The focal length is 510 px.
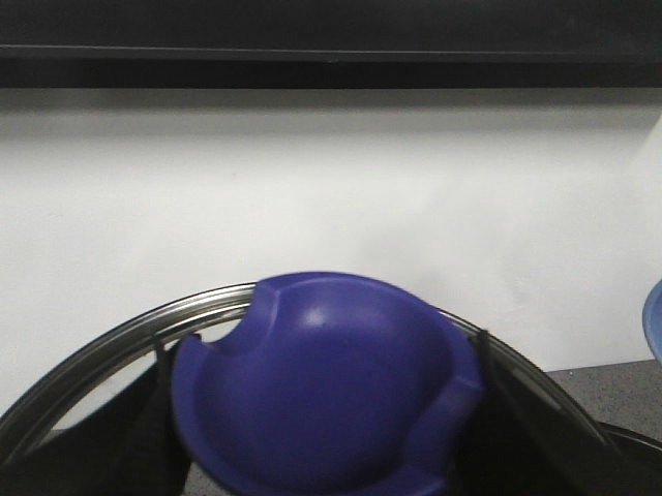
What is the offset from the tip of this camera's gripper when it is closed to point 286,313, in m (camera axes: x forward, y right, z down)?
(0.005, -0.010, -0.013)

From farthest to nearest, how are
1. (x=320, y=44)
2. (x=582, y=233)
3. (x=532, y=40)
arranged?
(x=582, y=233)
(x=532, y=40)
(x=320, y=44)

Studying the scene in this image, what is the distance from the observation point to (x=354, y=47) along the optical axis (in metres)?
0.304

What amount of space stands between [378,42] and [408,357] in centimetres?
23.9

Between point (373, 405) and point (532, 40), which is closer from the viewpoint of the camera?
point (373, 405)

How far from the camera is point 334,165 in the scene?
39.8 cm

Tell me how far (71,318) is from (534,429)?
0.412 m

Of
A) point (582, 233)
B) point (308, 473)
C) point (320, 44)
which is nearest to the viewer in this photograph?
point (308, 473)

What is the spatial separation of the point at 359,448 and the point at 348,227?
1.071ft

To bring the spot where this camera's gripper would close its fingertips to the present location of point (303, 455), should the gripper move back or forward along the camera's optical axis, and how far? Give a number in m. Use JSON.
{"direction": "back", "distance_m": 0.019}

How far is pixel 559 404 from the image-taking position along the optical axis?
0.196 meters

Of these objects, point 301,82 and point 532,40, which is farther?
point 532,40

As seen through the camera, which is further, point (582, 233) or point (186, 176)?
point (582, 233)

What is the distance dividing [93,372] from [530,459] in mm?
137

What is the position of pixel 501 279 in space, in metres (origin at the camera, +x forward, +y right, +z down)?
(0.474, 0.157, 0.048)

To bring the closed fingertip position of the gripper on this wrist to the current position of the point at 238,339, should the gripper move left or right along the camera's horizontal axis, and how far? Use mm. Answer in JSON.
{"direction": "left", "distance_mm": 21}

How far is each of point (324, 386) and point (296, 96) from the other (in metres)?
0.292

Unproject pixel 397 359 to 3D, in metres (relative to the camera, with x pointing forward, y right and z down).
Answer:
(0.116, 0.015, 0.030)

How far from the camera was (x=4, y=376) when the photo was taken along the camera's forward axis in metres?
0.423

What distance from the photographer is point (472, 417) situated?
0.098 meters

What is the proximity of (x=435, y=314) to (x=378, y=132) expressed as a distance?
290 mm

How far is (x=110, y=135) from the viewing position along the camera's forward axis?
14.06 inches

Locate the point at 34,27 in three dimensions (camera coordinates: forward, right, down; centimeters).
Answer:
(26.9, -15.5, -10.5)

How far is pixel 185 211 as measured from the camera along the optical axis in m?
0.390

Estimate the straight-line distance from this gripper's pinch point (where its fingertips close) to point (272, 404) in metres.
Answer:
0.017

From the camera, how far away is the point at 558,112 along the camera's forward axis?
0.416 m

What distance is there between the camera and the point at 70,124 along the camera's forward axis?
1.146 feet
